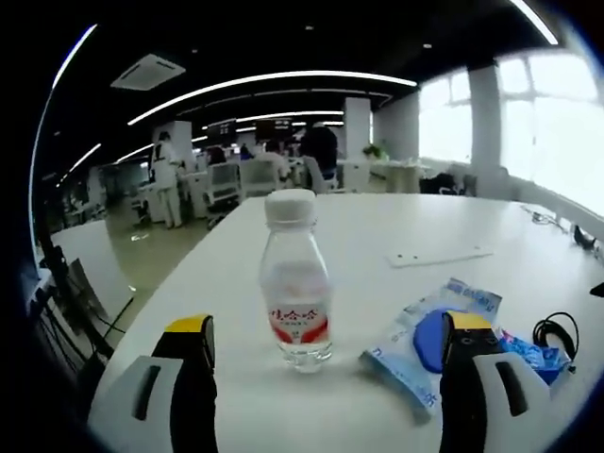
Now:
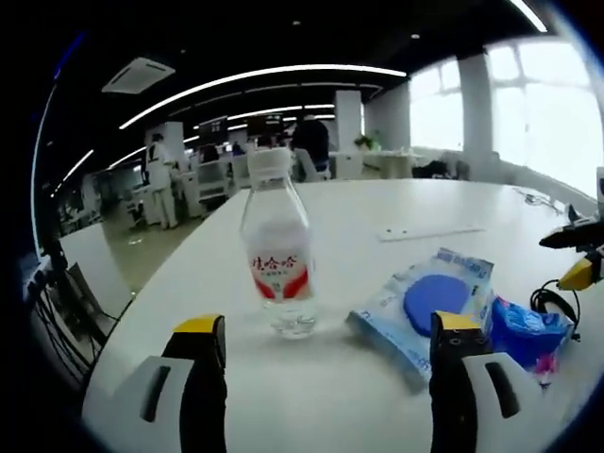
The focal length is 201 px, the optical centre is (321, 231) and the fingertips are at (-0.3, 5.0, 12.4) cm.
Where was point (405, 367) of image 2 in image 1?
[413, 402]
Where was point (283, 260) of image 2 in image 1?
[304, 313]
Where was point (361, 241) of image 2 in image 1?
[372, 266]
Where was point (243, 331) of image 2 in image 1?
[256, 361]
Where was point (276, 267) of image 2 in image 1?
[296, 318]
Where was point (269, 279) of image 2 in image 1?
[288, 328]
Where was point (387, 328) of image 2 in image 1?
[397, 365]
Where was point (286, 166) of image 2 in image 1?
[309, 217]
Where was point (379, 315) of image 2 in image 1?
[390, 351]
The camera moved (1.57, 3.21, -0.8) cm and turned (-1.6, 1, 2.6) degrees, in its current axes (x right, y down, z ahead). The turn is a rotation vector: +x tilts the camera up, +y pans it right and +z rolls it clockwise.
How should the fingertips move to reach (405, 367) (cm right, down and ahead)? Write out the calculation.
In image 1: (413, 402)
Lens distortion: too large to triangulate
Depth: about 13.2 cm
Right of the camera: about 7.3 cm
Down from the camera: about 11.6 cm
From the fingertips = (right, down, depth) - fingertips = (7.3, 11.6, 13.2) - (-0.3, 5.0, 12.4) = (7.6, 6.6, 0.8) cm
Between the fingers? no
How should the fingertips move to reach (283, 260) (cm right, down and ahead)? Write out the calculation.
In image 1: (304, 313)
Lens distortion: too large to triangulate
Depth: about 13.9 cm
Right of the camera = (x - centre x) * depth / focal length = (283 - 321) * 13.9 / 201 = -2.6 cm
Down from the camera = (y - centre y) * depth / focal length = (260 - 231) * 13.9 / 201 = 2.0 cm
From the fingertips = (right, down, depth) - fingertips = (-2.6, 2.0, 13.9) - (-0.3, 5.0, 12.4) = (-2.3, -3.0, 1.5) cm
Between the fingers? no
